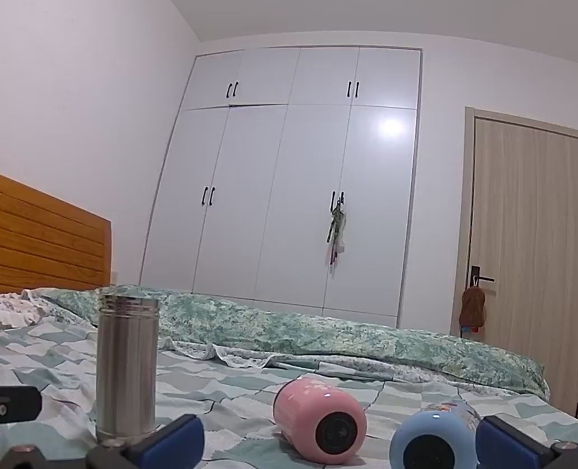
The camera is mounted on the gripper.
**Which one is closer to the lens, the surface at (362, 90) or the surface at (83, 13), in this image?**
the surface at (83, 13)

**Estimate depth: the surface at (250, 216). [metres]**
roughly 2.68 m

**Could you work out the distance between the surface at (433, 195) and the pink cup at (321, 422)? [metres]**
roughly 2.25 m

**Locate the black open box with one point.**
black open box not found

**What depth would a depth sensor at the camera report for the blue patterned cup at (433, 451)? [metres]**
roughly 0.30 m

